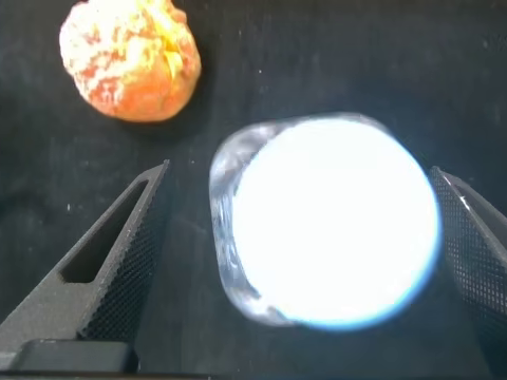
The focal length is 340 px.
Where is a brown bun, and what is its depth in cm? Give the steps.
Location: (130, 58)
Edges: (62, 61), (200, 61)
Span in pixels = 200 - 62 = 138 px
Real span ~ 7.5 cm
Depth = focal length * real span / span in pixels = 340 * 7.5 / 138 = 18.5 cm
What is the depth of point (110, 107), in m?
0.195
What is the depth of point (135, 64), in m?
0.180
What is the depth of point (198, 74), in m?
0.218
